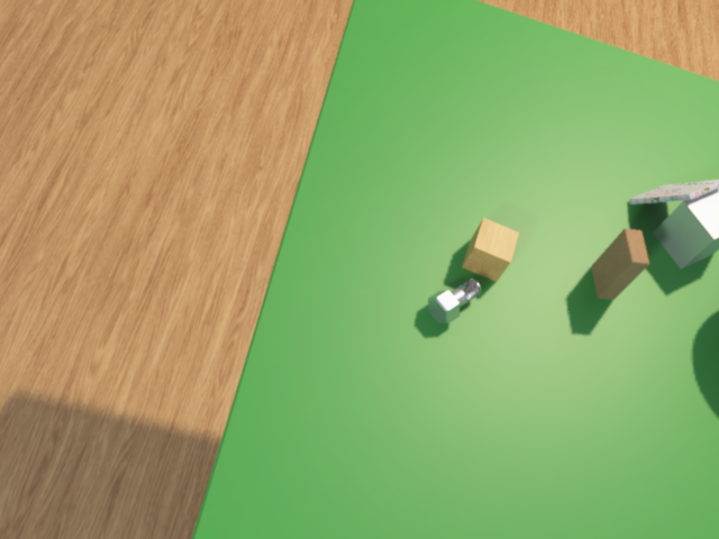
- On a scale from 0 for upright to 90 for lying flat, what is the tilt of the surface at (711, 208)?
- approx. 90 deg
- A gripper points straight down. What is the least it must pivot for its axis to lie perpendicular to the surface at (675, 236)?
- approx. 90 deg
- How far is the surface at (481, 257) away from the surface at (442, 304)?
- approx. 6.5 centimetres
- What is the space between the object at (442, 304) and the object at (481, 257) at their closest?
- approx. 1.9 centimetres
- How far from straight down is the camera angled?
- approx. 33 deg
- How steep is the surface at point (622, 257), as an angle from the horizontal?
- approx. 90 deg
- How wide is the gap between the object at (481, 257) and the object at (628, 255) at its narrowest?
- approx. 8.9 centimetres
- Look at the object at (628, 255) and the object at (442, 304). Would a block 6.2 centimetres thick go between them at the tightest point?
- yep
